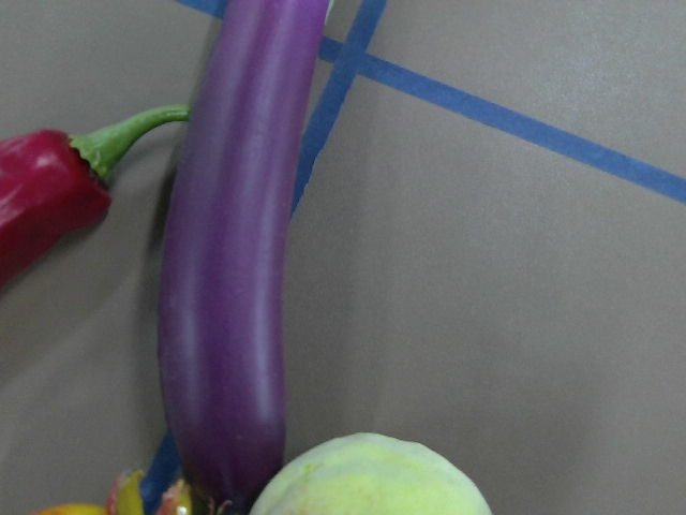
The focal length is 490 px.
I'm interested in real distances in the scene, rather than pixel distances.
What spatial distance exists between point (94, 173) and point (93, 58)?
2.39 inches

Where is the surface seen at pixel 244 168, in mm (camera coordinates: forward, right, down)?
(166, -33, -29)

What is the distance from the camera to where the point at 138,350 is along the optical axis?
18.9cm

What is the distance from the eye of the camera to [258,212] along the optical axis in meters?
0.17

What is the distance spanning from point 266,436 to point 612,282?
14.6cm

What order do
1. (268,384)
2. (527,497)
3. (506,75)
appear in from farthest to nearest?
(506,75)
(527,497)
(268,384)

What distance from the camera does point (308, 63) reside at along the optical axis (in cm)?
18.1

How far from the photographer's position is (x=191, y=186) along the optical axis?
16.8 centimetres

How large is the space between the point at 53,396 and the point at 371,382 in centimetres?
12.1

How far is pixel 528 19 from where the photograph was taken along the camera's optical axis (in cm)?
21.3

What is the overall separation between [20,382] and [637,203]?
0.831 feet

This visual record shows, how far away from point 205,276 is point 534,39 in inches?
6.66

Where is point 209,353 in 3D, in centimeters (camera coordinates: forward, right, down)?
(15.7, -4.2, 3.1)

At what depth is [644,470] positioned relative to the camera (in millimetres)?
188

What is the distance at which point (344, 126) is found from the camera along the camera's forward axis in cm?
20.4

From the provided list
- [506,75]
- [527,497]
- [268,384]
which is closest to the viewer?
[268,384]

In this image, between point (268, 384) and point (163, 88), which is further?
point (163, 88)

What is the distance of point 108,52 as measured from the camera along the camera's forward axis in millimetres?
207

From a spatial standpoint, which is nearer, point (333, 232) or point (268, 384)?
point (268, 384)

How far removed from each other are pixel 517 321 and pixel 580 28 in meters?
0.13

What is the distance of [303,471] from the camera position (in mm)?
145

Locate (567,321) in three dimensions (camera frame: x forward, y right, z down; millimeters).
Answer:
(195, 89, 26)
